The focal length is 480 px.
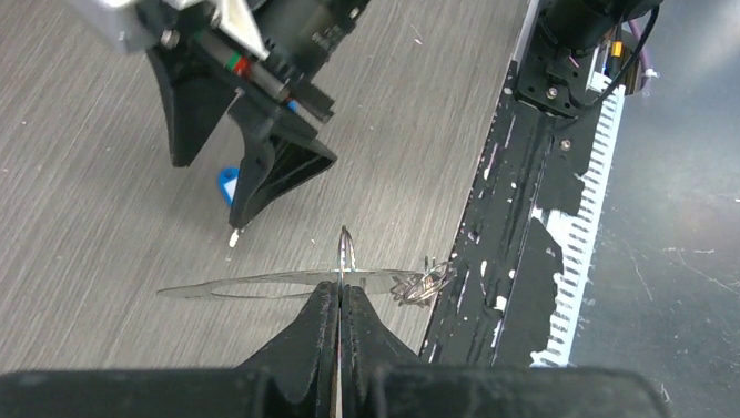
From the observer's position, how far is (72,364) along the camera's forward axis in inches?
13.17

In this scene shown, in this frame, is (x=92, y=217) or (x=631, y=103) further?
(x=631, y=103)

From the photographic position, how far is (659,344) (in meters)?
0.442

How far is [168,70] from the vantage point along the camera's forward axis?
252 millimetres

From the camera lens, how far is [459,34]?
0.506m

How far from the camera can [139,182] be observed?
0.387 m

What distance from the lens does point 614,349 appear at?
431 millimetres

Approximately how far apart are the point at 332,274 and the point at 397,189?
10.2cm

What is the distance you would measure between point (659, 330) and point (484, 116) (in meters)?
0.257

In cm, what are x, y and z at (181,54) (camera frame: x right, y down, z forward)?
(-10.1, -8.2, 25.4)

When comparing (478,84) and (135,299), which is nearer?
(135,299)

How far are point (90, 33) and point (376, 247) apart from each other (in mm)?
317

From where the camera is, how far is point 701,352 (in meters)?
0.449

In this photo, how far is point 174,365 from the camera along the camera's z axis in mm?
350

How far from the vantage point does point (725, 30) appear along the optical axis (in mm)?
589

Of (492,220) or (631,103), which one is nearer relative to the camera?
(492,220)

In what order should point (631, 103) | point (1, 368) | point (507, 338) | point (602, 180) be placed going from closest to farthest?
point (1, 368) → point (507, 338) → point (602, 180) → point (631, 103)

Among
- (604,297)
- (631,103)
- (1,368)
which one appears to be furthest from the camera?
(631,103)

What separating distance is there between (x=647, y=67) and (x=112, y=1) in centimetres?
55.7

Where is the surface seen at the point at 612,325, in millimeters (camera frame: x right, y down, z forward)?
(219, 106, 438)

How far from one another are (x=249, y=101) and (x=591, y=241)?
0.368m

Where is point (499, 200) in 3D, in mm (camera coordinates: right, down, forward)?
(120, -8, 455)

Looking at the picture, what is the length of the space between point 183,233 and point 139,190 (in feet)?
0.171
